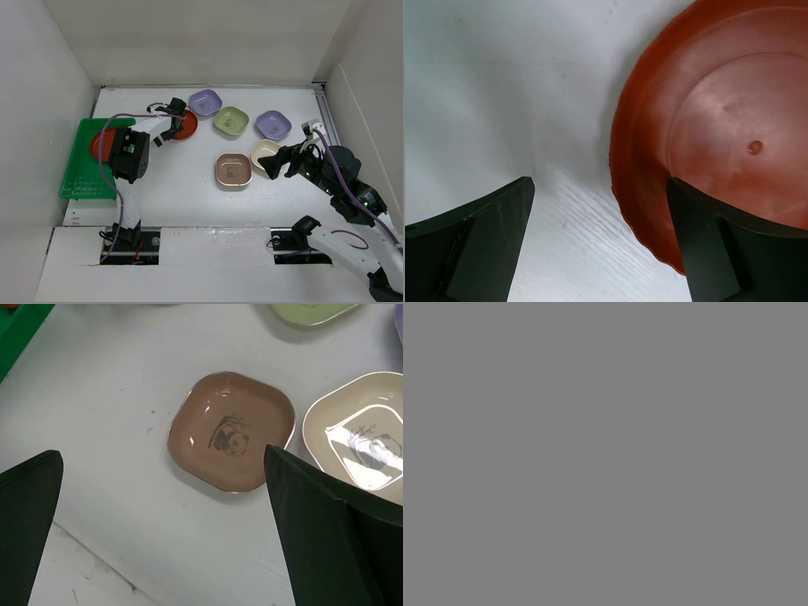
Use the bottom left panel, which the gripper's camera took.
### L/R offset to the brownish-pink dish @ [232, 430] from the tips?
Probably 8.1 centimeters right.

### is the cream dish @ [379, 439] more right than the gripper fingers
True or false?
true

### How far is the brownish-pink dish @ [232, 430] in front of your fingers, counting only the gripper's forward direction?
It's 19.6 centimeters.

